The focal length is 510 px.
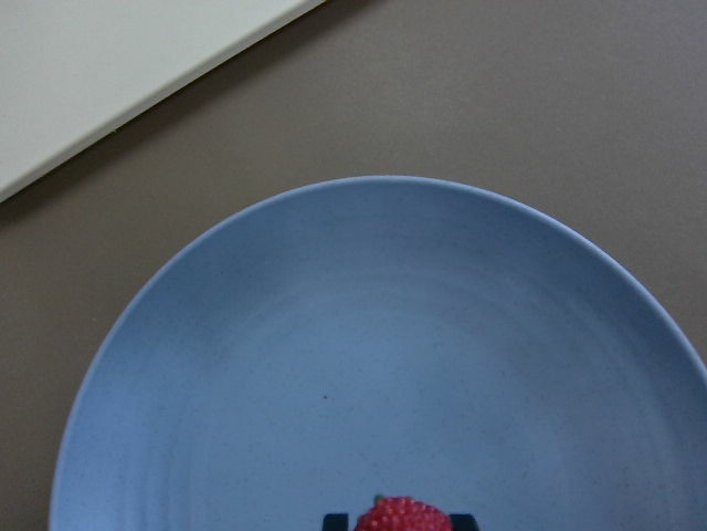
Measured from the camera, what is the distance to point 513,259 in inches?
7.34

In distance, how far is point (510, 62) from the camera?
0.225m

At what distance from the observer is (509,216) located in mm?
180

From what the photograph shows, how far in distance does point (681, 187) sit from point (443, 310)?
0.104 meters

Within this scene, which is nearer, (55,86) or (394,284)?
(394,284)

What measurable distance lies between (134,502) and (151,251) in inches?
4.07

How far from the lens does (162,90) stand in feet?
0.790

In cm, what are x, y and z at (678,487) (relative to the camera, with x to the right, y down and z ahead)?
(10.6, 7.3, 16.6)

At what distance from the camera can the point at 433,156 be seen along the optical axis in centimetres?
22.0

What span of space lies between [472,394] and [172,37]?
0.223 meters

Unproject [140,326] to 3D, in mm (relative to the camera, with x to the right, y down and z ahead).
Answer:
(-82, 24, 195)

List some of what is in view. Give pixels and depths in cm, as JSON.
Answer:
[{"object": "plate", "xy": [388, 331], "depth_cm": 20.1}, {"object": "strawberry", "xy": [403, 516], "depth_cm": 13.9}]

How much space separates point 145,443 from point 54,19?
0.231 meters

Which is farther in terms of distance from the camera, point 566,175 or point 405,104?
point 405,104

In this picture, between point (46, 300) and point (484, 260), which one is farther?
point (46, 300)

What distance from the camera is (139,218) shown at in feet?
0.775

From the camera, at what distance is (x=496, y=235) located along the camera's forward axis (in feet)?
0.607

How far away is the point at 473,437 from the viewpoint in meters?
0.187
